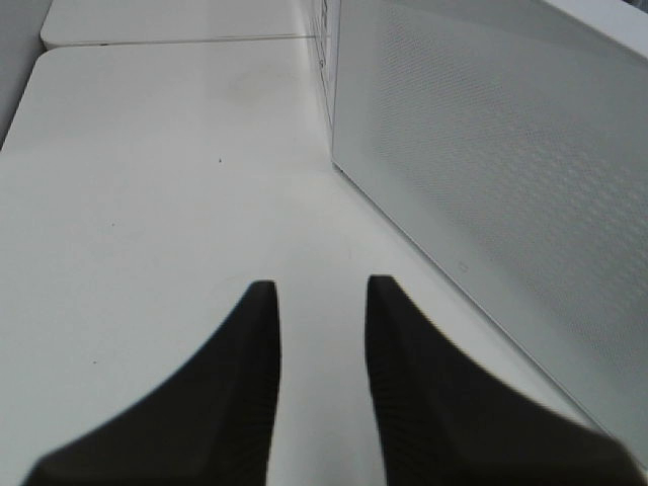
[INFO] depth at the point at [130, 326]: 16 in
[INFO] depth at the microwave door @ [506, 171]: 12 in
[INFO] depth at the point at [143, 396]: 14 in
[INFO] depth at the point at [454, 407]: 3 in
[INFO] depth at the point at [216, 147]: 21 in
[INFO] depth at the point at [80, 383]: 15 in
